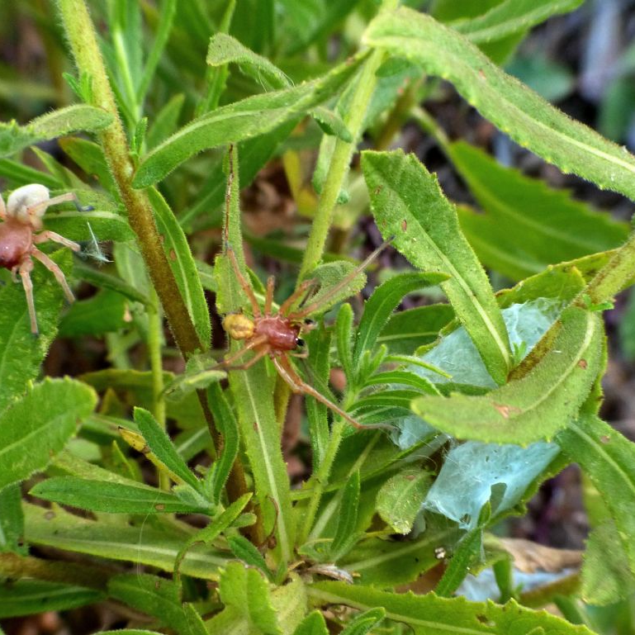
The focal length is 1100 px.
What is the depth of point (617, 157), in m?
0.15
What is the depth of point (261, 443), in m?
0.16
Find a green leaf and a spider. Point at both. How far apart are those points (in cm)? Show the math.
Green leaf: pixel (520, 108), depth ≈ 14.0 cm
Spider: pixel (283, 329), depth ≈ 16.2 cm
Difference across the image ≈ 4.1 cm
Depth difference = 16.2 - 14.0 = 2.2 cm
Distance = sqrt(difference across the image^2 + depth difference^2) = sqrt(4.1^2 + 2.2^2) = 4.7 cm
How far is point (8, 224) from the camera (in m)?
0.17
